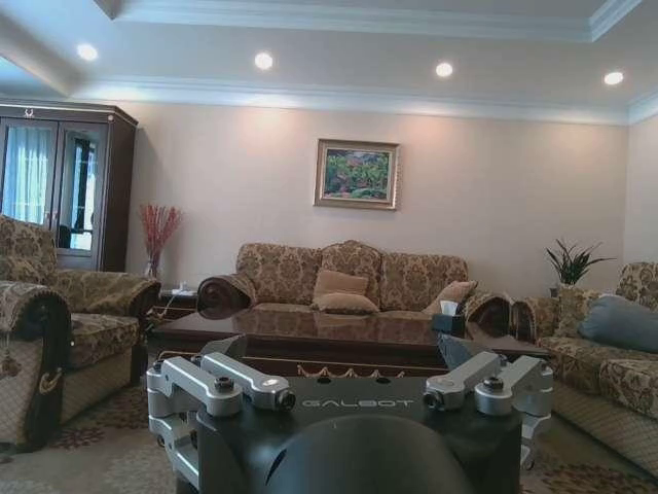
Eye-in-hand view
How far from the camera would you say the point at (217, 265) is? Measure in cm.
Approx. 392.5 cm
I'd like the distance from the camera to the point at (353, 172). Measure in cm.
Approx. 392.4 cm
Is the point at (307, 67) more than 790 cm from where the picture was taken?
Nope
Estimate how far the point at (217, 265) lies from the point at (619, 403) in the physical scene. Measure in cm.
Approx. 322.8 cm
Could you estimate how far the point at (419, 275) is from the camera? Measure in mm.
Approx. 3549 mm
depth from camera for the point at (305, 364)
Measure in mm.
Approx. 1734 mm
